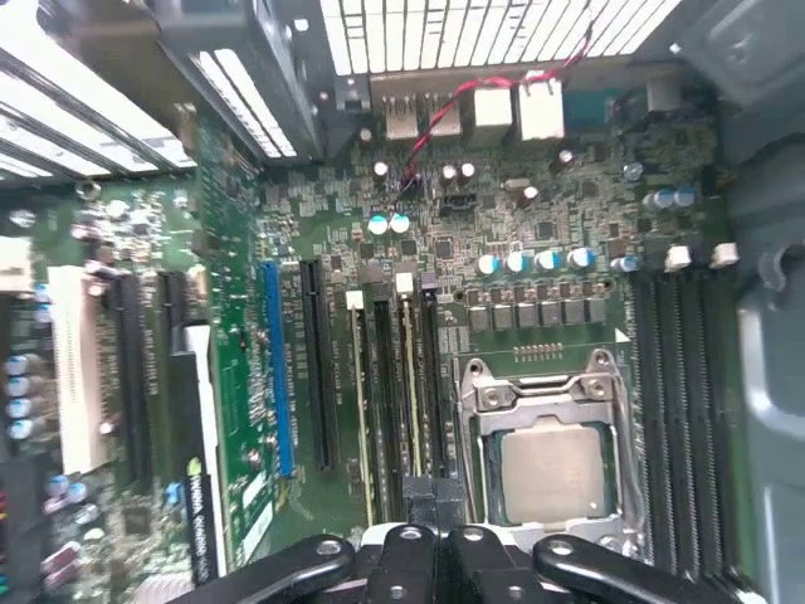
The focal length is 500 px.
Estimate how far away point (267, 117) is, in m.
0.168
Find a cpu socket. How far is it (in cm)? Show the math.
Position in the image: (550, 446)
Opposite edges: (462, 464), (634, 450)
Size in pixels = √((634 − 462)² + (464 − 450)²) = 173 px
Actual size ≈ 7.5 cm
Depth = focal length × actual size ÷ size in pixels = 500 × 7.5 ÷ 173 = 21.7 cm
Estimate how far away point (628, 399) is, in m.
0.220
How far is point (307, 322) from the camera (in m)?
0.215
